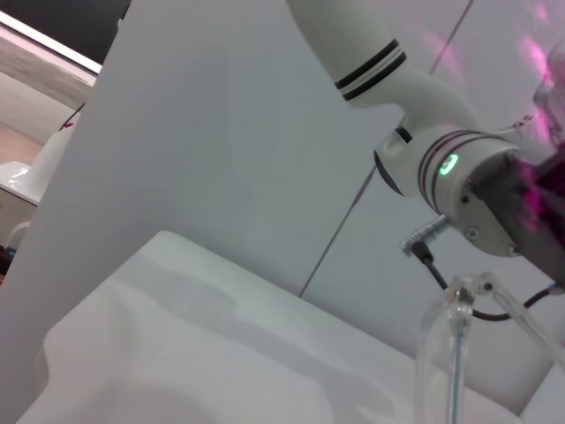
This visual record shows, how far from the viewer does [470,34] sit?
2.202ft

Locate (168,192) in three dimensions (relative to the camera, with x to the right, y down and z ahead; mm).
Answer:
(-165, -29, 732)

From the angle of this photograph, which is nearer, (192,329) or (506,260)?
(192,329)

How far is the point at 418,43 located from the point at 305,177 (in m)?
0.22

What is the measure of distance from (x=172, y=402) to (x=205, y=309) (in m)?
0.18

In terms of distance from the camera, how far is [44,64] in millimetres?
4191

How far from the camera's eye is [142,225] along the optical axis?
2.441ft

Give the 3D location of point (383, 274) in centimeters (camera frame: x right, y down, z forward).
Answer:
(13.5, 8.7, 75.8)

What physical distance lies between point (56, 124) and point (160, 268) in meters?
3.84

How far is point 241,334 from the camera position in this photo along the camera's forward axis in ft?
1.73

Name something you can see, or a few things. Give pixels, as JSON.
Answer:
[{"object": "clear glasses", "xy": [452, 353]}]

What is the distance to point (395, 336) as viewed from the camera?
2.564ft

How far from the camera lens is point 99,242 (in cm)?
75.0

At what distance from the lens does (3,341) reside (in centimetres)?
77.9

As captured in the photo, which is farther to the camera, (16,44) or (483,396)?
(16,44)

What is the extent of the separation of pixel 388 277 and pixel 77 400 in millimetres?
524

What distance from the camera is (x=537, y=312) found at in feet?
2.54

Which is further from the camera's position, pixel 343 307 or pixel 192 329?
pixel 343 307
